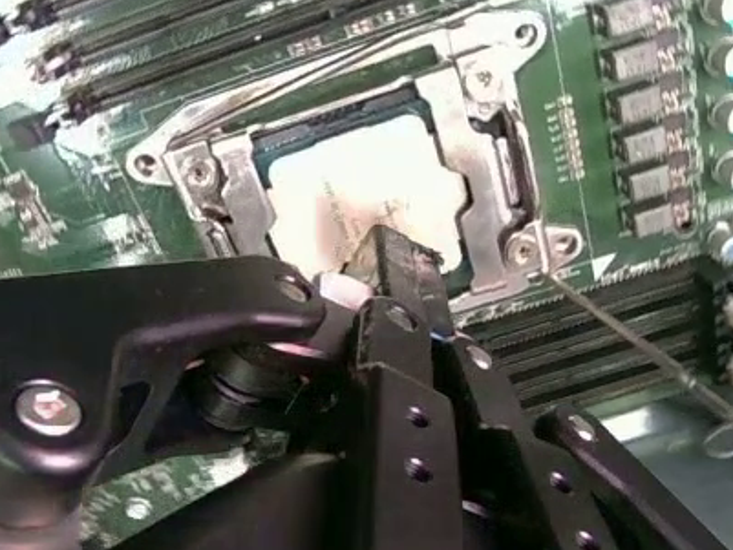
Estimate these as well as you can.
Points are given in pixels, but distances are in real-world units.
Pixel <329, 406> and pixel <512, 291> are 0.106 m apart.
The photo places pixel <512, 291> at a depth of 0.200 m.
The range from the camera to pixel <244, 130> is 0.172 m.
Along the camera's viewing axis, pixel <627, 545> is 0.104 m out.
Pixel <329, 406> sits 0.106 m from the camera.
